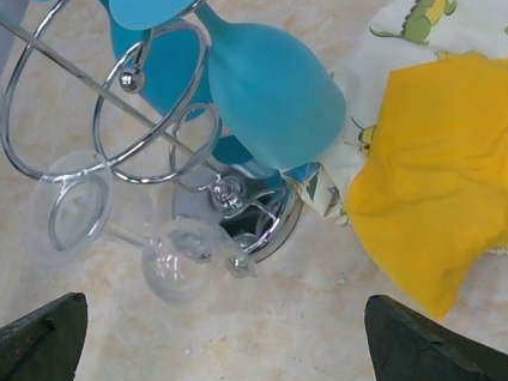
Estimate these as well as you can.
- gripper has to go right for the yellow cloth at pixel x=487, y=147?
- yes
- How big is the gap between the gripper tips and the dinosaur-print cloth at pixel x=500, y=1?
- 14.6 in
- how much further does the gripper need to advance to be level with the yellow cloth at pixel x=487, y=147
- 8.0 in
